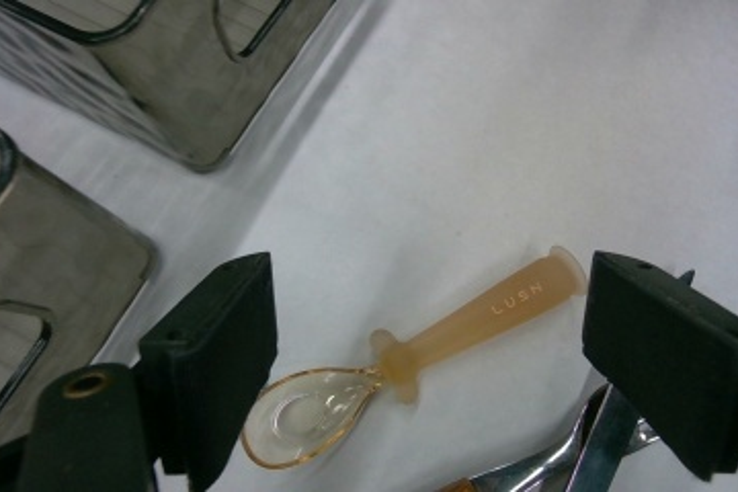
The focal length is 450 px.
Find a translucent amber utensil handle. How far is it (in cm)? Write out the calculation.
Location: (542, 285)
Edge pixels: (384, 372), (569, 255)
Apparent size = sqrt((569 - 384)**2 + (372 - 255)**2) = 219 px
Physical size ~ 8.0 cm
Distance = focal length * physical size / apparent size = 450 * 8.0 / 219 = 16.4 cm
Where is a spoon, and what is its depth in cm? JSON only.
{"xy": [306, 411], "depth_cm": 15.6}
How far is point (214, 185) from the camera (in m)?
0.179
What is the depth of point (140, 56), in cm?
11.7
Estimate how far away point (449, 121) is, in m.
0.193
